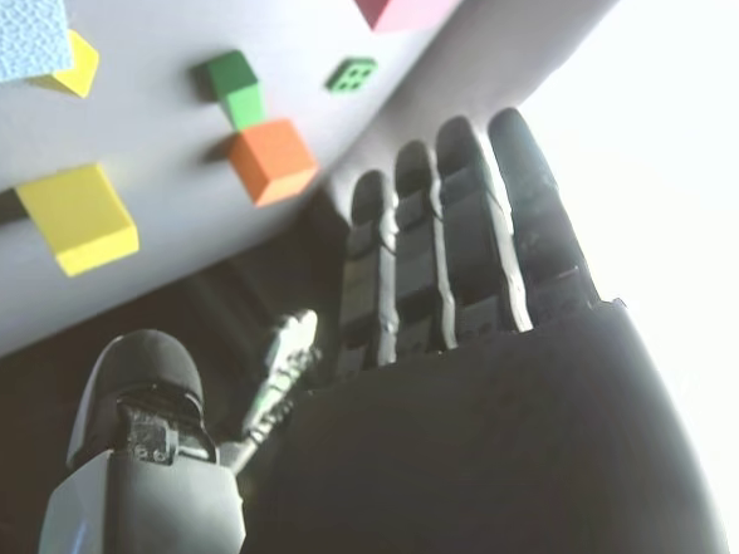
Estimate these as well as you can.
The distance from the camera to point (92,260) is thirty-six centimetres.
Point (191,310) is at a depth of ninety-five centimetres.
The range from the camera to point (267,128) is forty-six centimetres.
